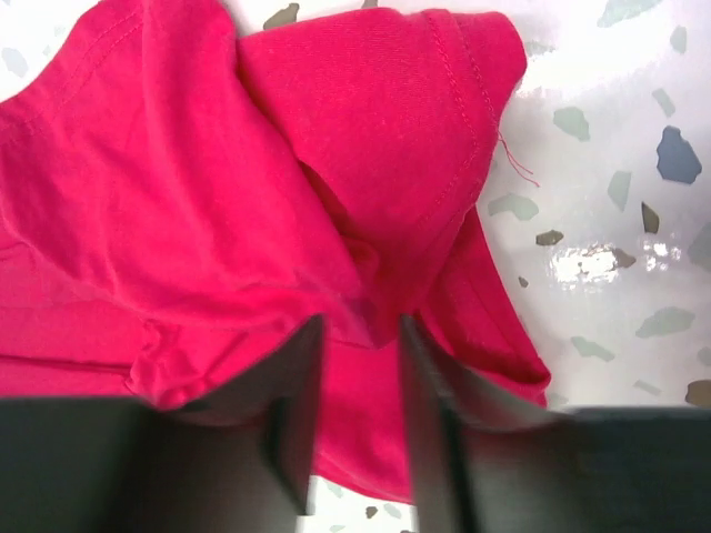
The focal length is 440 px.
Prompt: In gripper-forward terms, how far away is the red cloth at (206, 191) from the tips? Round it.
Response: 0.07m

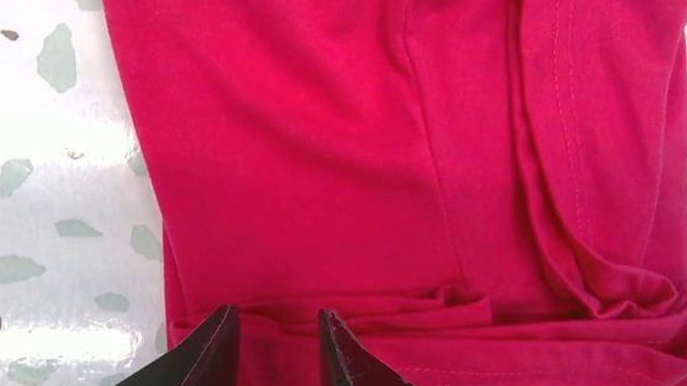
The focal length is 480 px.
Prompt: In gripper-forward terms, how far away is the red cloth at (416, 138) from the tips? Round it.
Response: 0.06m

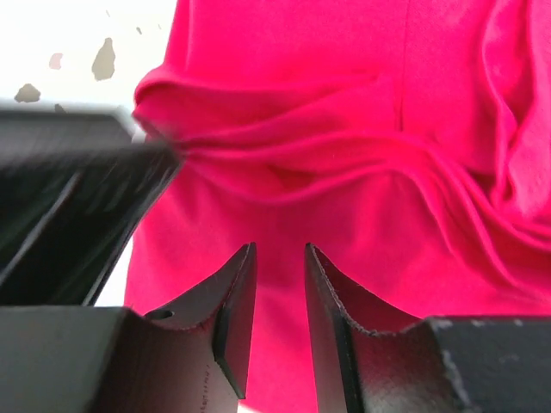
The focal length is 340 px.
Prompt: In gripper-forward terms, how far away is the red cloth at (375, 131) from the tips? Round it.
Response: 0.03m

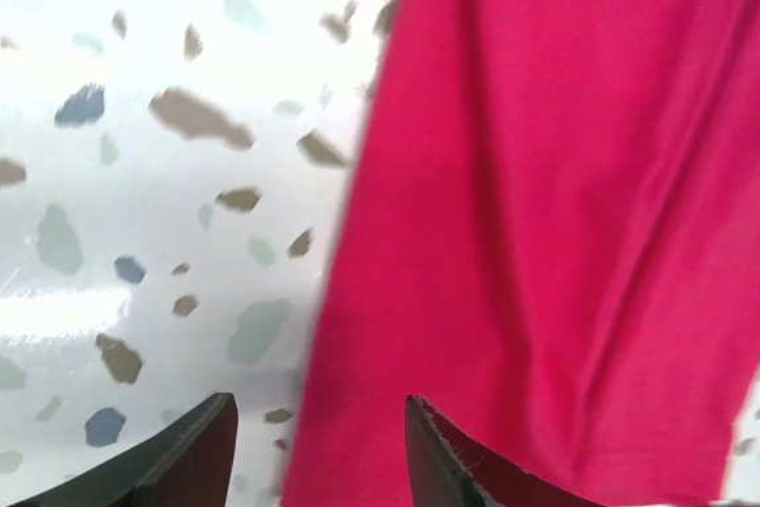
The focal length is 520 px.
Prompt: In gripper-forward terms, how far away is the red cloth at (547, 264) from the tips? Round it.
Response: 0.06m

